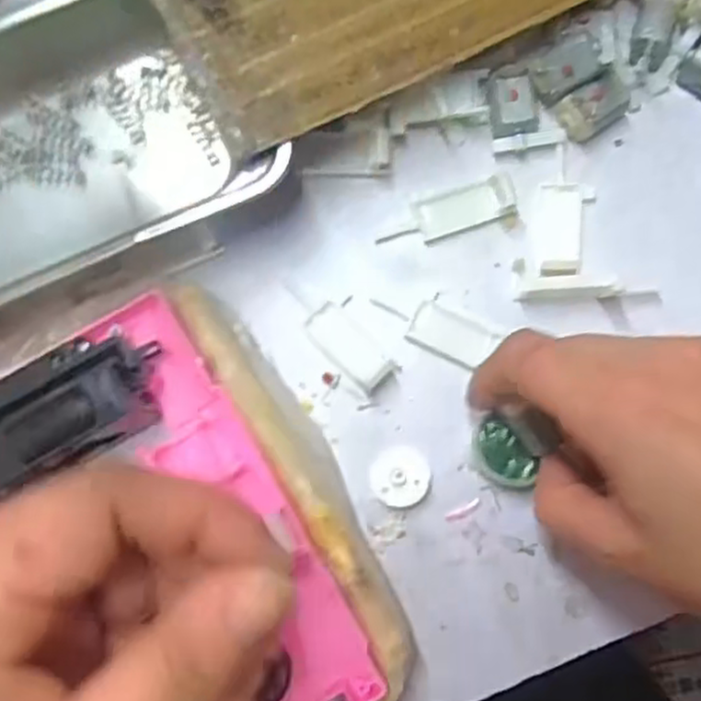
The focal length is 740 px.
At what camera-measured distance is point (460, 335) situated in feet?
1.008

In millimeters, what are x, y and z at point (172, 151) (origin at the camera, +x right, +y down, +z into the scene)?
(-76, -85, 315)

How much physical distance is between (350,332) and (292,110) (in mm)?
91

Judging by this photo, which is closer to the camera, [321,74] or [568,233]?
[321,74]

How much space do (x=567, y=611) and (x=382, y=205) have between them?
0.596 feet

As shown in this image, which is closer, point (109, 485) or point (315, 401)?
point (109, 485)

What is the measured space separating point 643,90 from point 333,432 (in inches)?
7.84

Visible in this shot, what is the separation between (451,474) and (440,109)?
0.485ft

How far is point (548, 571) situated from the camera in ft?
0.966

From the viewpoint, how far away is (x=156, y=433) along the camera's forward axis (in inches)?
10.66

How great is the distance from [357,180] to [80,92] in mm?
126

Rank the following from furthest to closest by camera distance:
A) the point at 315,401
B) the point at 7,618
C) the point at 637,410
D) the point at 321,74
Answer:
the point at 315,401 > the point at 321,74 > the point at 637,410 > the point at 7,618

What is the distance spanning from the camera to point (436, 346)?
0.307 m

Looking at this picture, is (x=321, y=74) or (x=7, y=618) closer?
(x=7, y=618)

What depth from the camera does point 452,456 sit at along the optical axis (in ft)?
0.991

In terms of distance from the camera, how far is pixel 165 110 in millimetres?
319

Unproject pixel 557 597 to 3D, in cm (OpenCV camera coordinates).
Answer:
(8.2, 9.8, 29.3)

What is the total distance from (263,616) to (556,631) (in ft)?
0.594

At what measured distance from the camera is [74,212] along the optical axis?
0.314m

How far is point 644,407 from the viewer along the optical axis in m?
0.211

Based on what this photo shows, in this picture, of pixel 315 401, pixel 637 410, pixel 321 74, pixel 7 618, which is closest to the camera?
pixel 7 618

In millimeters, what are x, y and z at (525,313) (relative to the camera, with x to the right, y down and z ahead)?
(73, -16, 310)

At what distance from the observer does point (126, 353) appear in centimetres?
25.7
